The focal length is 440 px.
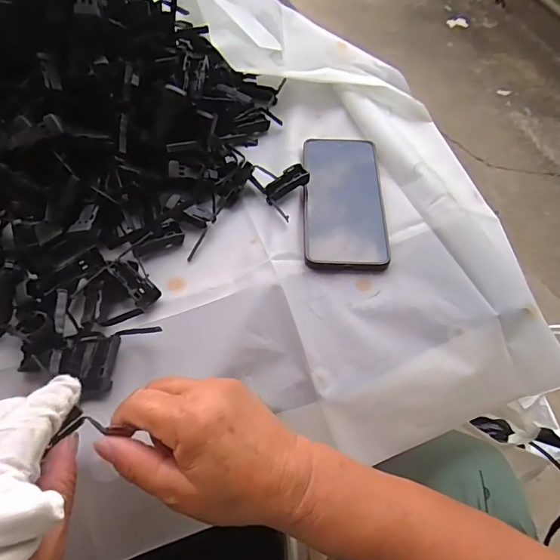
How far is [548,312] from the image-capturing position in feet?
3.517

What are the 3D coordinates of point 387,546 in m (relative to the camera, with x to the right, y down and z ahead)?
(0.061, 0.151, 0.249)

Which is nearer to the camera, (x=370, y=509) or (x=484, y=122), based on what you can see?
(x=370, y=509)

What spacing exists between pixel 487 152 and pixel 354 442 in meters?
1.355

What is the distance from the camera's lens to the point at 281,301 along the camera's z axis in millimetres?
360

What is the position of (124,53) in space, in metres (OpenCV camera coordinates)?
(-0.151, -0.220, 0.425)

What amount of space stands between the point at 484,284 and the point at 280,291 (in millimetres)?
176

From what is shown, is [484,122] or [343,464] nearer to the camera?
[343,464]

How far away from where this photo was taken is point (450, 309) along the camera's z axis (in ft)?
1.208

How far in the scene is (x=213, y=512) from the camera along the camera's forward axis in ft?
0.784

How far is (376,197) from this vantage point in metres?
0.435

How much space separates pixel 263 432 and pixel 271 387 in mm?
77

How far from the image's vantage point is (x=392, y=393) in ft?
1.103

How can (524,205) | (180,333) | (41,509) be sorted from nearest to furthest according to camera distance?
1. (41,509)
2. (180,333)
3. (524,205)

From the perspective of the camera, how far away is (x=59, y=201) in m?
0.383

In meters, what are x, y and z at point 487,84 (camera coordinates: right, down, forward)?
(0.732, -0.689, 1.540)

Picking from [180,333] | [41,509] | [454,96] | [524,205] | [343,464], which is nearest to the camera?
[41,509]

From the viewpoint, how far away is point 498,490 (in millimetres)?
343

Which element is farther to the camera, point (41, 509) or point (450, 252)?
point (450, 252)

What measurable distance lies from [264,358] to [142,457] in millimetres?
124

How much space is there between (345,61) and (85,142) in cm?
32.1

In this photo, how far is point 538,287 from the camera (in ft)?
3.530

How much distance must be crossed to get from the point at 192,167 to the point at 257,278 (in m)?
0.131
